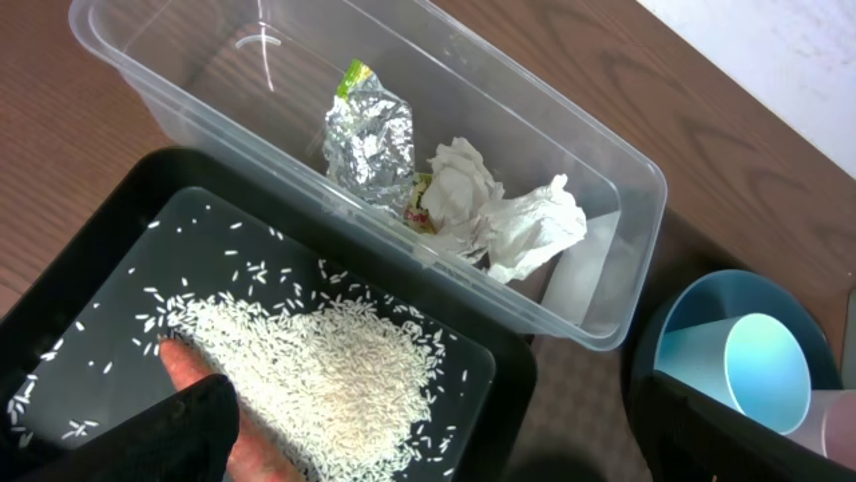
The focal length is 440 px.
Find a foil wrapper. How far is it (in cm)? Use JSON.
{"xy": [369, 115], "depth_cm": 28.5}
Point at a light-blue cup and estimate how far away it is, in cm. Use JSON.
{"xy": [753, 343], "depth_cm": 30.4}
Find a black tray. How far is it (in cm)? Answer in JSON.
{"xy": [114, 247], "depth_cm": 24.5}
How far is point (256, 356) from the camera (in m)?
0.263
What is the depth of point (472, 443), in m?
0.295
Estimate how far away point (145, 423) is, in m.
0.069
